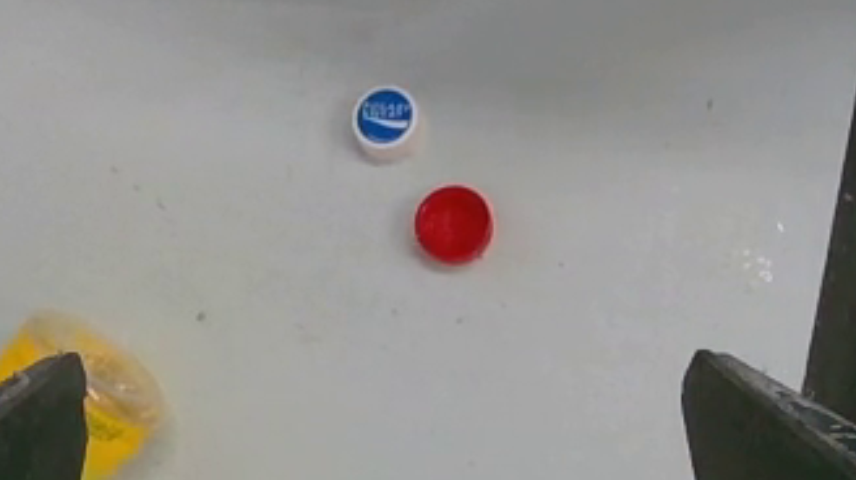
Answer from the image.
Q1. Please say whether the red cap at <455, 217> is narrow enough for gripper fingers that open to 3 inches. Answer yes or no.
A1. yes

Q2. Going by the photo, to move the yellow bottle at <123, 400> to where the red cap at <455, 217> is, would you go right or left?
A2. right

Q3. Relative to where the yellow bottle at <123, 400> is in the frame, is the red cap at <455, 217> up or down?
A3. up

